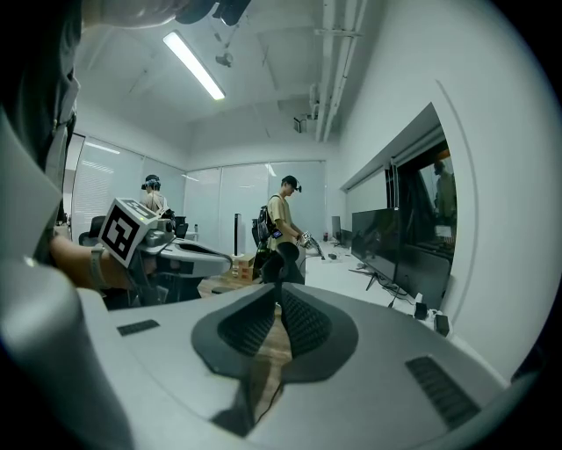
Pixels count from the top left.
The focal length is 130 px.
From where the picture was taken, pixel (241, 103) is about 2.20 m away.
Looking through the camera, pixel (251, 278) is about 2.31 m away.
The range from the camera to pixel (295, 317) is 0.08 m.
